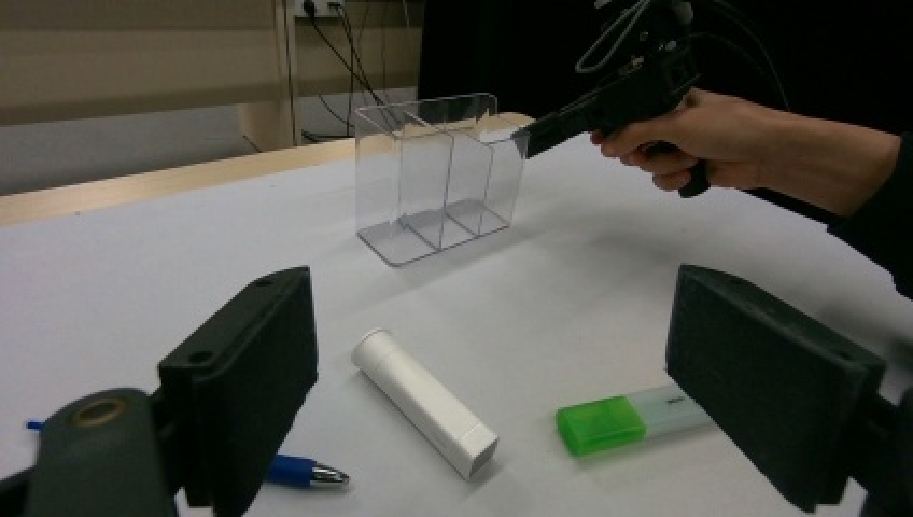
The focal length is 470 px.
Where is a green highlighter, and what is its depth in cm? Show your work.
Pixel: (604, 425)
Edges: (627, 394), (638, 440)
Size in pixels = sqrt((638 - 627)^2 + (440 - 394)^2) = 47 px
Actual size: about 2.4 cm
Depth = focal length * actual size / size in pixels = 470 * 2.4 / 47 = 24.0 cm
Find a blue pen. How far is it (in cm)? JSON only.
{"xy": [293, 470], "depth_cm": 20.4}
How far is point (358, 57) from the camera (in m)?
1.711
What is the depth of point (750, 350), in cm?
7.6
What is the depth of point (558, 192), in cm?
48.7
